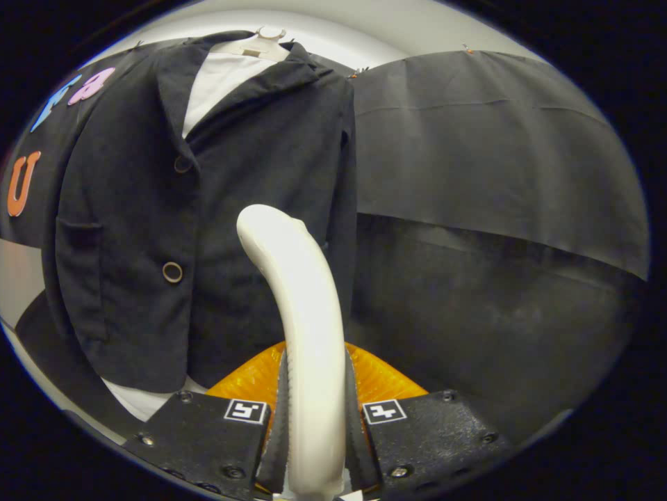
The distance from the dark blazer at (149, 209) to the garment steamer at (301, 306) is 18.5 cm.
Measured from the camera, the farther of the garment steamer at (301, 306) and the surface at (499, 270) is the surface at (499, 270).
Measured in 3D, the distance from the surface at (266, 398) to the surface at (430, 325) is 48.2 cm.
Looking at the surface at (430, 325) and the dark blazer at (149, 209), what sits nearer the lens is the dark blazer at (149, 209).
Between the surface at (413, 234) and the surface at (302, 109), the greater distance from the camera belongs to the surface at (413, 234).
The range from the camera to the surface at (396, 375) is 9.0 cm.
